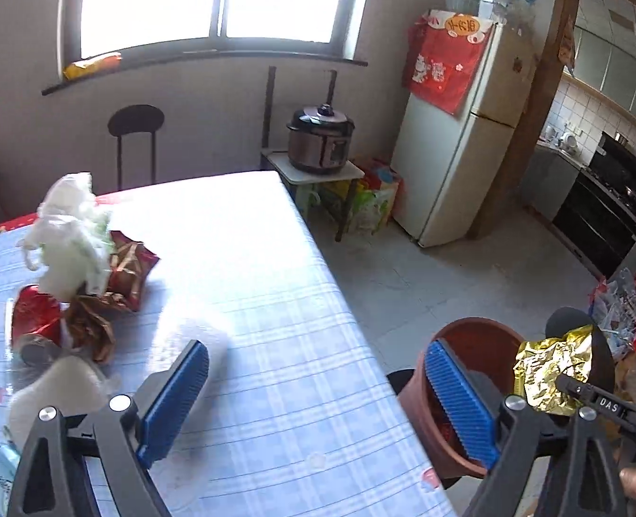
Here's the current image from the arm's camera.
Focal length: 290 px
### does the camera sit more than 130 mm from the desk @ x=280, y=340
Yes

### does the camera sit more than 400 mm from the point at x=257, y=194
Yes

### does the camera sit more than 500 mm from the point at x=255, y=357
No

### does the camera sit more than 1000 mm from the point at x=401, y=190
Yes

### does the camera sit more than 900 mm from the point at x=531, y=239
Yes

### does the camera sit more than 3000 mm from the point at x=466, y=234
No

